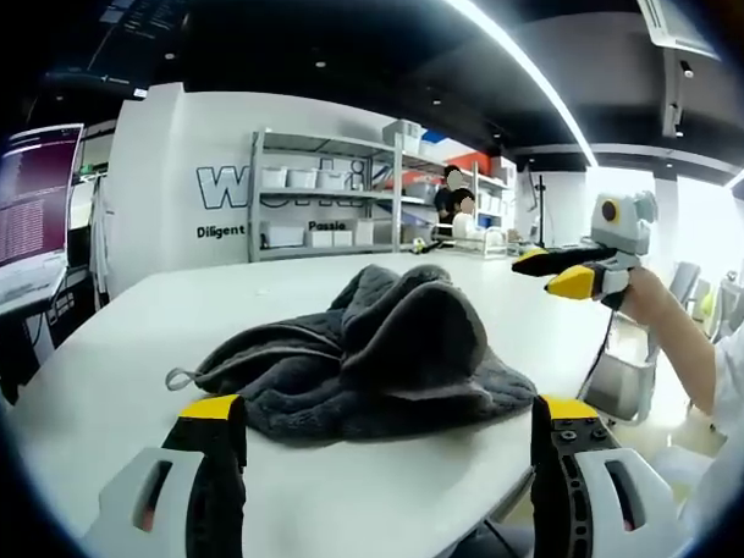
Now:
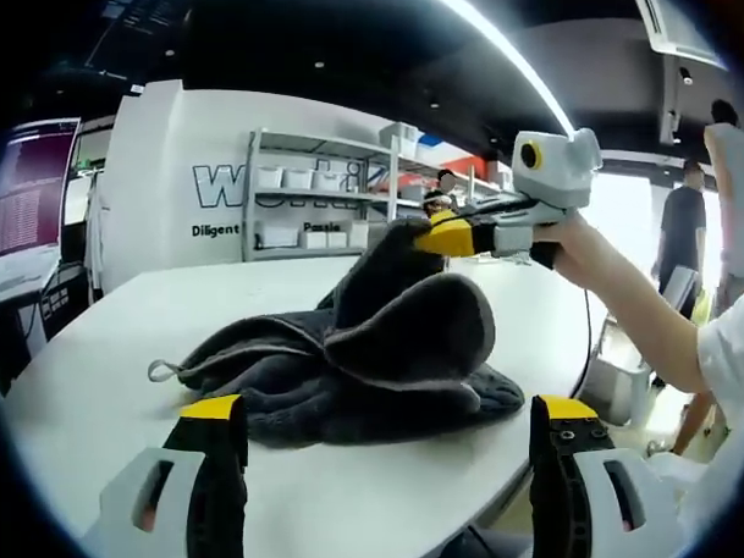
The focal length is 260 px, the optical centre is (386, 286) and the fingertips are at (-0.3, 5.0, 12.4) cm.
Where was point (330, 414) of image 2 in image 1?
[352, 413]
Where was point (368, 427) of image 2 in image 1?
[388, 424]
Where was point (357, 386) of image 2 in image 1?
[376, 384]
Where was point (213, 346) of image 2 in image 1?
[229, 349]
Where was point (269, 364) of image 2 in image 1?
[289, 365]
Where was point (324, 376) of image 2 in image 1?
[343, 376]
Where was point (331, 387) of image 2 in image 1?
[351, 387]
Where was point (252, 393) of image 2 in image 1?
[274, 395]
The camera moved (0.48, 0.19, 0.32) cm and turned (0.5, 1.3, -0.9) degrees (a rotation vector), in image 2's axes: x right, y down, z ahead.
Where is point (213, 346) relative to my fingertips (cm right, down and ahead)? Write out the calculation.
In image 1: (229, 349)
Lens distortion: too large to triangulate
Depth ~ 19.8 cm
Right of the camera ~ -16.2 cm
Down from the camera ~ 5.5 cm
Offset = (right, down, depth) - fingertips = (-16.2, 5.5, 19.8) - (-0.3, 5.0, 12.4) = (-15.9, 0.5, 7.4) cm
Between the fingers? no
